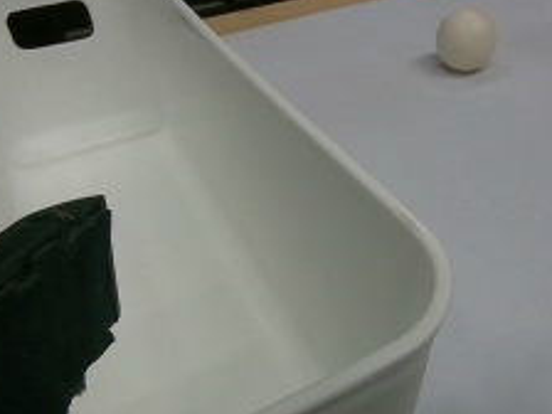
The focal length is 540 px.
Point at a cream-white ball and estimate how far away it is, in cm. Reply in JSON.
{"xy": [466, 33], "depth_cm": 34.4}
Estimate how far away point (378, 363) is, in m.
0.08
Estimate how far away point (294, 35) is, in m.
0.42
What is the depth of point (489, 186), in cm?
26.8
